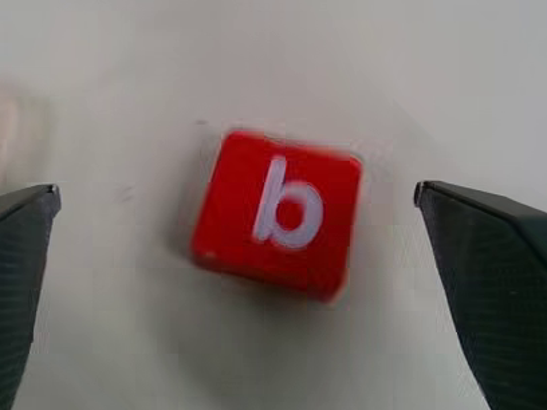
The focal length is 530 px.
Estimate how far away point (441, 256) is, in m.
0.097
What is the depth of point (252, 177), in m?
0.127
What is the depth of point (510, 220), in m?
0.075
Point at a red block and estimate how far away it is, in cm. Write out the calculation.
Pixel: (276, 220)
Edges: (207, 193), (351, 231)
Size in pixels = sqrt((351 - 207)^2 + (231 - 193)^2) = 149 px
Actual size: about 3.4 cm
Distance = focal length * actual size / size in pixels = 530 * 3.4 / 149 = 12.1 cm
